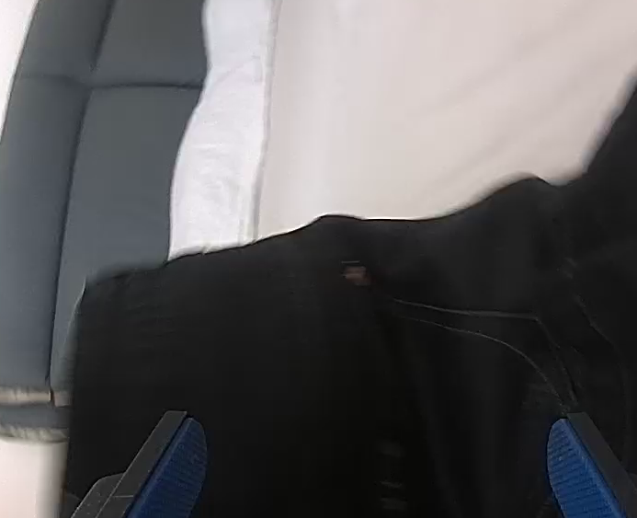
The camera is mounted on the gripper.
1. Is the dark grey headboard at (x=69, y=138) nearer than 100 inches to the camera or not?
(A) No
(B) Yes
B
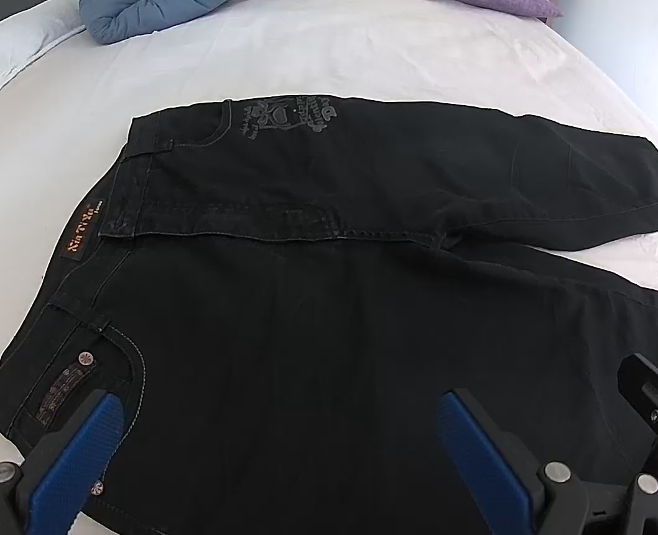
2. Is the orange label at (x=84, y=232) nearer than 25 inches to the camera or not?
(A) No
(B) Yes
B
